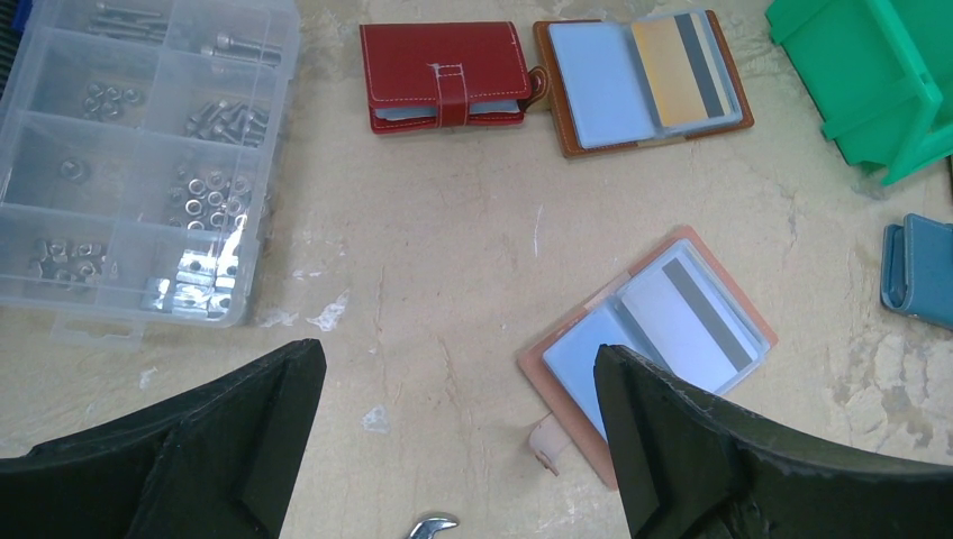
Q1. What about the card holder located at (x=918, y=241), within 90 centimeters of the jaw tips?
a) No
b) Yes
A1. b

